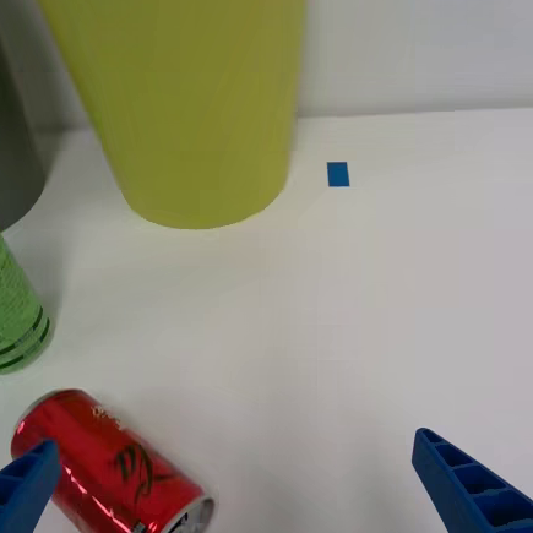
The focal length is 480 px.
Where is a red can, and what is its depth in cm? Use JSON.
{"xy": [141, 512], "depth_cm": 21.4}
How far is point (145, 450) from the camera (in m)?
0.241
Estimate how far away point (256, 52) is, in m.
0.304
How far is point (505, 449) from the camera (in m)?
0.273
